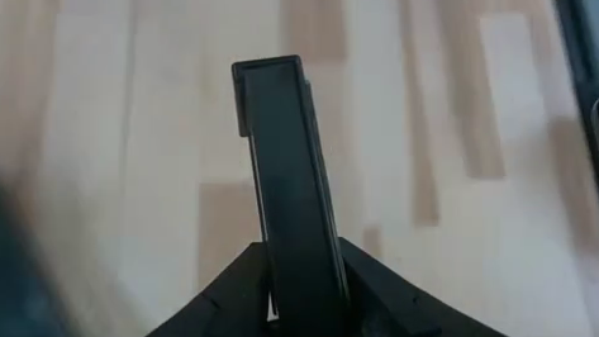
By what amount is the flat black rectangular block seen at (291, 181) deeper than pixel (219, 331)? Roughly is fine. -> Approximately 27 millimeters.
By what amount is pixel (560, 17) deeper than pixel (303, 286)? Roughly is fine. -> Approximately 207 millimeters.
By what amount is pixel (123, 158) deeper than pixel (266, 333)? Roughly is fine. -> Approximately 140 millimeters.
By what amount is pixel (34, 4) deeper than pixel (4, 226)? Roughly is fine. -> Approximately 40 millimeters.
what is distance between pixel (219, 331) and the flat black rectangular block seen at (291, 181)
Roughly is fine. -> About 36 millimeters apart.
How far apart, point to point, are pixel (303, 286) and pixel (266, 333)? Roughly is fine. -> It comes to 12 millimeters.
Between pixel (4, 226) and pixel (34, 4), how far is it? Roughly is fine. -> I get 137 millimeters.
